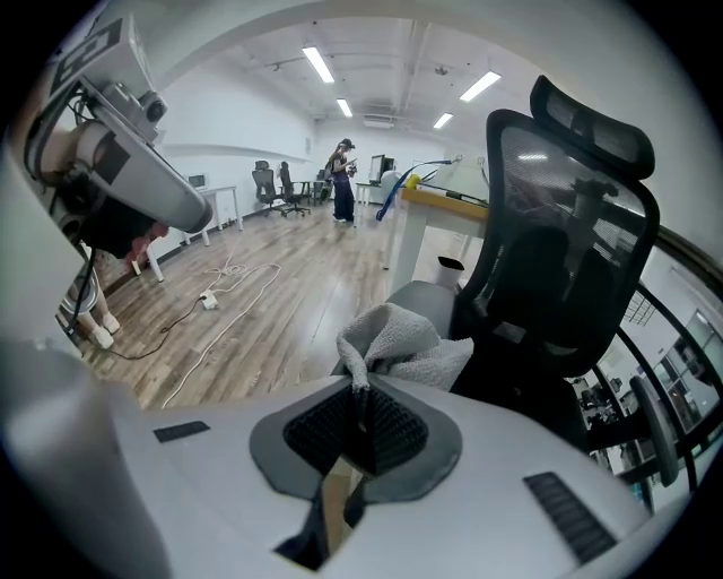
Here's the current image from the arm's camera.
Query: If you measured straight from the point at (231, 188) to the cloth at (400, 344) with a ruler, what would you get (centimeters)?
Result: My estimate is 329.1 centimeters.
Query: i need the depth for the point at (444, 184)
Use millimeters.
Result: Estimated at 513 millimeters.
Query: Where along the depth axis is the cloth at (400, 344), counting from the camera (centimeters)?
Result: I'd estimate 11.3 centimeters.
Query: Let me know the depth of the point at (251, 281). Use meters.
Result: 1.318 meters from the camera.
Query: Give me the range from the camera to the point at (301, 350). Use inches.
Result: It's roughly 33.6 inches from the lens.
